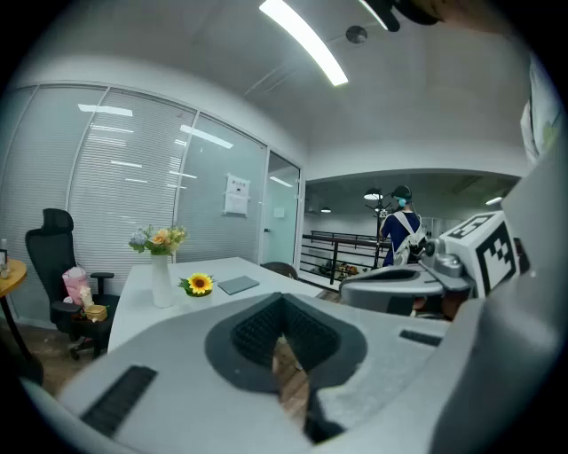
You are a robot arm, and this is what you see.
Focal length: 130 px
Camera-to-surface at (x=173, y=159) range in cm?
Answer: 95
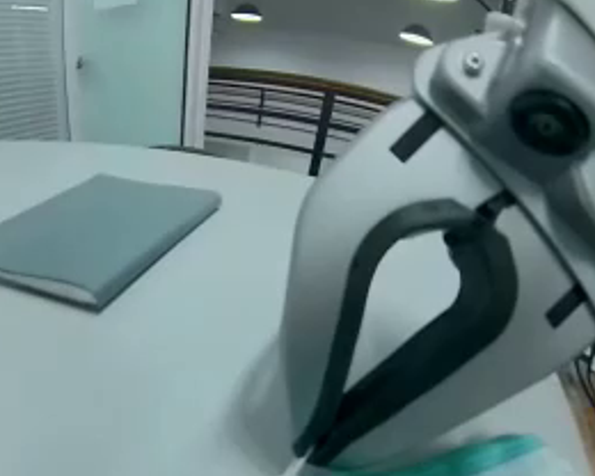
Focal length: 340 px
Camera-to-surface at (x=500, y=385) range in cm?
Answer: 10
